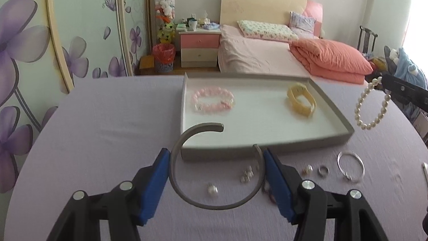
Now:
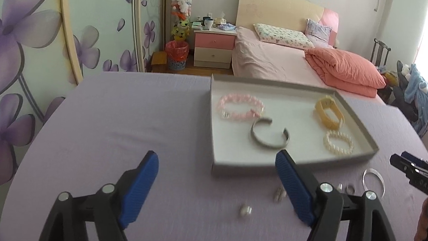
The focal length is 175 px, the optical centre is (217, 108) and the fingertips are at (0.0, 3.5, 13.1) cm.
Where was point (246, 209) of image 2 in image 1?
[213, 187]
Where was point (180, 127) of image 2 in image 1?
[156, 122]
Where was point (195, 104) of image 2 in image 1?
[171, 100]
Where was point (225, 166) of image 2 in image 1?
[190, 150]
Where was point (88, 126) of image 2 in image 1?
[79, 127]
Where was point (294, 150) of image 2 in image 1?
[263, 134]
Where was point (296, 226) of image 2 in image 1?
[263, 205]
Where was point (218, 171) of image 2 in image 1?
[187, 155]
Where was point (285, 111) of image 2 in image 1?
[257, 101]
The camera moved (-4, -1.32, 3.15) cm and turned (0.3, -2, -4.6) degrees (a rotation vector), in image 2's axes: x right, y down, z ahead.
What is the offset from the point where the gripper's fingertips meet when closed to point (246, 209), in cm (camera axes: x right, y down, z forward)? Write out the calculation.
Same point in image 1: (213, 187)
Lens distortion: too large to triangulate
Depth ≈ 17.7 cm
Right of the camera ≈ 3.4 cm
Down from the camera ≈ 11.7 cm
From the fingertips = (right, down, depth) - fingertips = (3.4, 11.7, 17.7) - (0.0, 3.5, 13.1) = (3.4, 8.2, 4.6) cm
Would closing now pinch that exact spot? no
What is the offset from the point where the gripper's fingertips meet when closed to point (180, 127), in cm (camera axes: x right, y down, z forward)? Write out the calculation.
Same point in image 1: (156, 122)
Lens distortion: too large to triangulate
Depth ≈ 27.4 cm
Right of the camera ≈ -6.0 cm
Down from the camera ≈ 3.2 cm
From the fingertips = (right, down, depth) - fingertips = (-6.0, 3.2, 27.4) - (0.0, 3.5, 13.1) = (-6.0, -0.3, 14.3) cm
Would closing now pinch that exact spot? no
